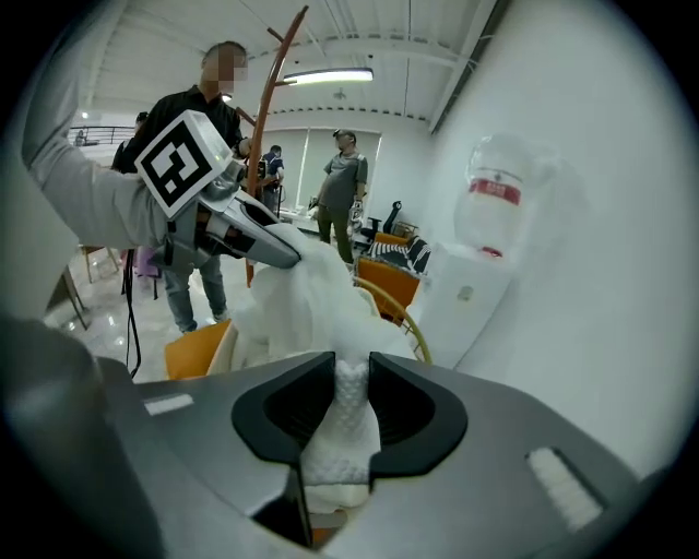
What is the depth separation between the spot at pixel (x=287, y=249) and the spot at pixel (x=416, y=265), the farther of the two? 1.50 meters
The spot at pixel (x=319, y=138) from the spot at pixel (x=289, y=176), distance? 1.18 meters
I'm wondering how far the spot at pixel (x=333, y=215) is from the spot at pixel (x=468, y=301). 1.63 meters
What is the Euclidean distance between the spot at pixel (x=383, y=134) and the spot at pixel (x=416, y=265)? 3.00 meters
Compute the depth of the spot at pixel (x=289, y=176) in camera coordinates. 3.67 meters
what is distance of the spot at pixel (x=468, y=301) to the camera 0.54 meters
